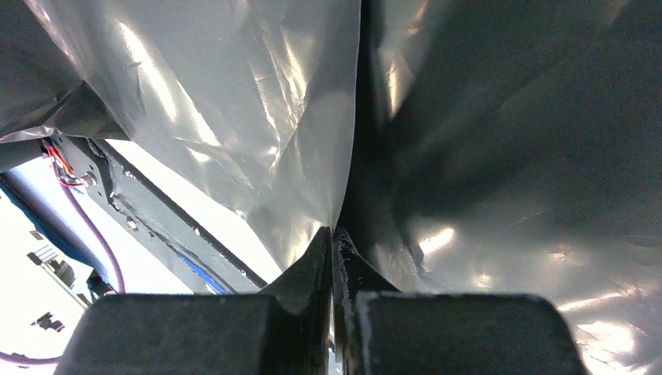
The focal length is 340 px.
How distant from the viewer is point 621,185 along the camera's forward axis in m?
0.087

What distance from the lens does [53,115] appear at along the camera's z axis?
20.2 centimetres

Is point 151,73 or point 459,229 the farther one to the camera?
point 151,73

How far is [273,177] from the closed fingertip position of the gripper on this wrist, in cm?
4.1

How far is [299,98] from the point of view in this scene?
0.127m

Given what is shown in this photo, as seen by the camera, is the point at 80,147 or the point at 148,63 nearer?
the point at 148,63

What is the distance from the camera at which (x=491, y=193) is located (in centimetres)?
10.9

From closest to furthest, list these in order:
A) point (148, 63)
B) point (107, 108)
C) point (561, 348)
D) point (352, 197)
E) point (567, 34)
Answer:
point (561, 348) → point (567, 34) → point (352, 197) → point (148, 63) → point (107, 108)

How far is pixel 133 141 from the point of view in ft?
0.729

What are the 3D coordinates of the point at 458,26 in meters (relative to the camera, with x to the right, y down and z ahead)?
(0.033, -0.043, 0.088)

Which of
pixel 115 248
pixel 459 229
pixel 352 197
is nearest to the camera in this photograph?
pixel 459 229

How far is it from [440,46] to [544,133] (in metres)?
0.037

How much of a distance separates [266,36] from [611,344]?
0.161 metres

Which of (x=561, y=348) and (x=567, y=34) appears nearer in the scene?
(x=561, y=348)

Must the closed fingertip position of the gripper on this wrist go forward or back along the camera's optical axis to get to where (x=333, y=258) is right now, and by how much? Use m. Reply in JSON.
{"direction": "back", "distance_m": 0.042}

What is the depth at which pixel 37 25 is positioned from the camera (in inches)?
7.35

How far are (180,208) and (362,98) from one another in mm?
196

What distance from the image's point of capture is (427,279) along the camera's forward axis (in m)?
0.148

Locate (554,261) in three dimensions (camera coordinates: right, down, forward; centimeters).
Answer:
(7.2, 2.3, 10.9)

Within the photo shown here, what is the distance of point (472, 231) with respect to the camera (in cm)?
12.1

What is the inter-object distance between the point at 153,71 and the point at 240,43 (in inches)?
2.71

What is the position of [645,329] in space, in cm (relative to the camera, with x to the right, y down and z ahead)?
(9.8, 4.3, 10.5)

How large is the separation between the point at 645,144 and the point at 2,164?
0.415 meters

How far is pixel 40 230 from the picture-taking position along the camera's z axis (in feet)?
1.850

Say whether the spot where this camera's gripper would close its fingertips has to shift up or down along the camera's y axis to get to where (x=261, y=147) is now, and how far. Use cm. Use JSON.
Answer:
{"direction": "up", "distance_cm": 3.9}

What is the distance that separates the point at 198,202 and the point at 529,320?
22.8 centimetres

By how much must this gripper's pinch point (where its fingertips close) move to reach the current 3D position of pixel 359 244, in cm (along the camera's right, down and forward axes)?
(1.3, 0.7, 1.1)
